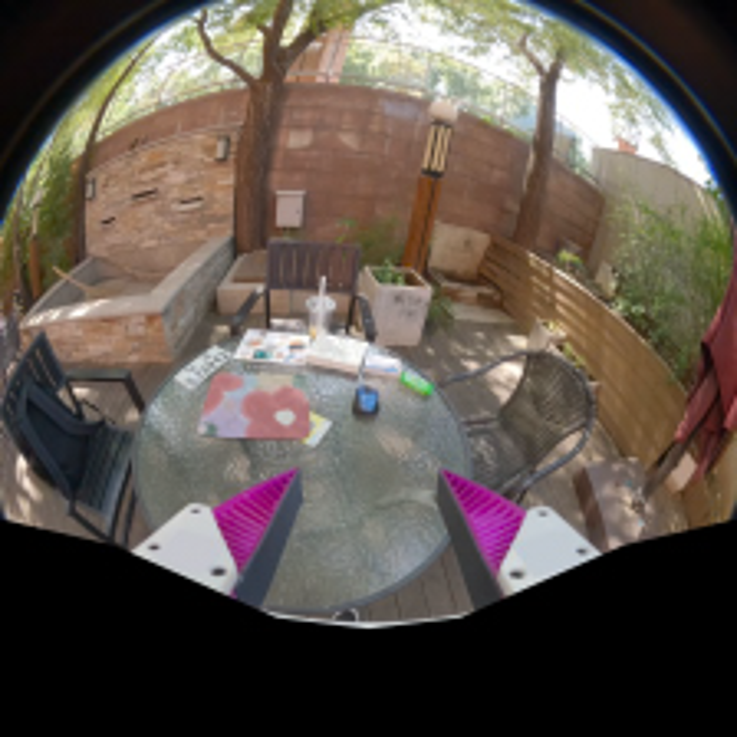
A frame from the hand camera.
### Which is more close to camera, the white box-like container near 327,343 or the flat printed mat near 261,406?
The flat printed mat

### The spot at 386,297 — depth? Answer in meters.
Approx. 1.949 meters

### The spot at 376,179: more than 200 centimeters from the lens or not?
Yes

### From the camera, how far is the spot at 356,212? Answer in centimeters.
Approx. 312.8 centimeters

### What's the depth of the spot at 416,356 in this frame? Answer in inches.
Approx. 86.7 inches

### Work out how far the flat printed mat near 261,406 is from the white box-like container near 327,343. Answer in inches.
Approx. 11.0 inches

